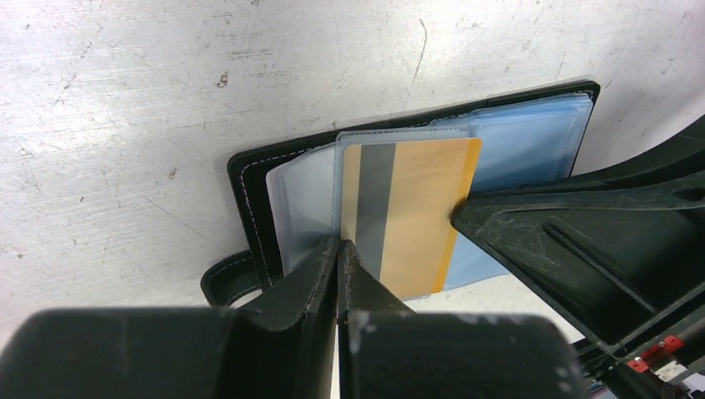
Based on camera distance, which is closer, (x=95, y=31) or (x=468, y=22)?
(x=95, y=31)

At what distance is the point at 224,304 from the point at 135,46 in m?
0.097

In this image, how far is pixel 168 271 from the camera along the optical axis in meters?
0.132

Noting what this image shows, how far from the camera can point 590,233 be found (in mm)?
137

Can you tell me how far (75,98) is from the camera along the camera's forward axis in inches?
3.64

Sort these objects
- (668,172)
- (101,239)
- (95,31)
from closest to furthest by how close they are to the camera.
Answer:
1. (95,31)
2. (101,239)
3. (668,172)

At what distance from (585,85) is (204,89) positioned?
15.5 centimetres

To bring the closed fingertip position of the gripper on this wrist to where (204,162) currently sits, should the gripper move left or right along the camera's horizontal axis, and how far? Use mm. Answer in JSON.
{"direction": "left", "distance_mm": 41}

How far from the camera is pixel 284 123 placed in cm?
11.7

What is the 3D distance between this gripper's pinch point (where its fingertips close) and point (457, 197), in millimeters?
55

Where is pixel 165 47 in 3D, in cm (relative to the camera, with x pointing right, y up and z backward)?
(-4.9, 4.1, -9.4)

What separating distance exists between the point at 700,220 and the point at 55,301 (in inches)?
8.94

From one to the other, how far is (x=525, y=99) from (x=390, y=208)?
72 mm

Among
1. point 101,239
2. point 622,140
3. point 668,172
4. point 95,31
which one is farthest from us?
point 622,140

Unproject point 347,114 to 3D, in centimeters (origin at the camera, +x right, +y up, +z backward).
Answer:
(-0.1, 3.1, -12.4)

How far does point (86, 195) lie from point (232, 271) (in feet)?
0.179

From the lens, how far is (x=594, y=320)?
0.143 metres

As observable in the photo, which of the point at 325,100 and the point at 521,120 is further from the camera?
the point at 521,120

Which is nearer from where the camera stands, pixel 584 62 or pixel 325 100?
pixel 325 100

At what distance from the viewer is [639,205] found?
0.416 ft

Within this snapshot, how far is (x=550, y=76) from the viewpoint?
5.85 inches

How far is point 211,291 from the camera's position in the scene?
0.140m

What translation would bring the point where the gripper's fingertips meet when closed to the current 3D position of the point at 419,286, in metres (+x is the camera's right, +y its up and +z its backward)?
(0.039, -0.024, -0.028)

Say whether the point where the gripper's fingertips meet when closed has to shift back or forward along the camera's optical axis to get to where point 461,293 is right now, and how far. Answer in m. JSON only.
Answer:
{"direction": "forward", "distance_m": 0.071}

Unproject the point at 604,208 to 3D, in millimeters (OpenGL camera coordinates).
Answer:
(93, -1, -131)

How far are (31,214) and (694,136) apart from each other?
243 mm

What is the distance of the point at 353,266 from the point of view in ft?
0.351
